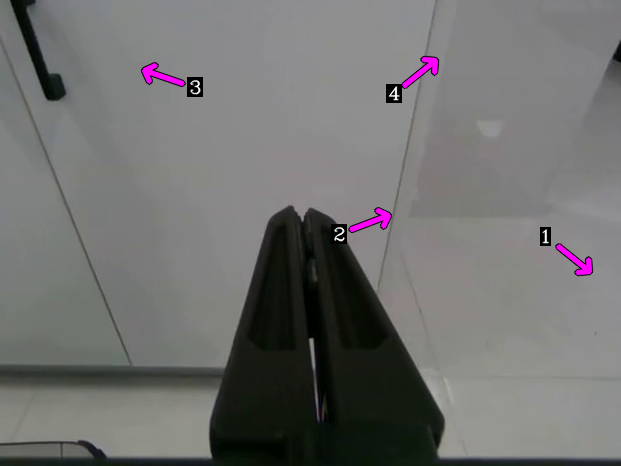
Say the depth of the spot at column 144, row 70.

The spot at column 144, row 70 sits about 361 millimetres away.

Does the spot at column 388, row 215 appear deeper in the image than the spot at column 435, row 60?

Yes.

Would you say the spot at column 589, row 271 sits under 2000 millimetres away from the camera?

Yes.

